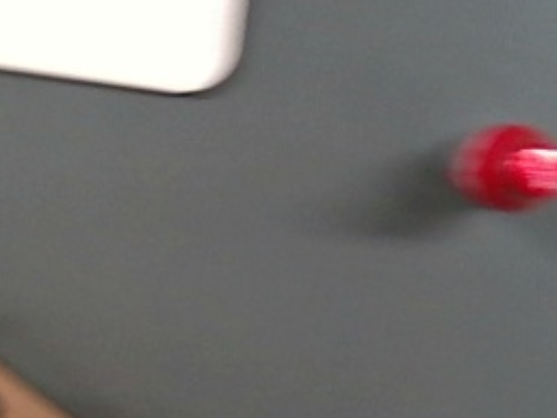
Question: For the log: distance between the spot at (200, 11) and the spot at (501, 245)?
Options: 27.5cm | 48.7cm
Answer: 27.5cm

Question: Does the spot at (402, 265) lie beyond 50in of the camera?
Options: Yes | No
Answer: No

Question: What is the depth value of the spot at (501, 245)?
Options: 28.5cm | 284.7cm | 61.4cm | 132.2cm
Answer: 61.4cm

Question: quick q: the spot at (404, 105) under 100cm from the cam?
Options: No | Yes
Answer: Yes

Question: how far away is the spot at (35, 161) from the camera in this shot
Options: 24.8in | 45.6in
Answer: 24.8in

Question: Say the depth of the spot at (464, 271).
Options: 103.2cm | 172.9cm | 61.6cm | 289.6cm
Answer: 61.6cm

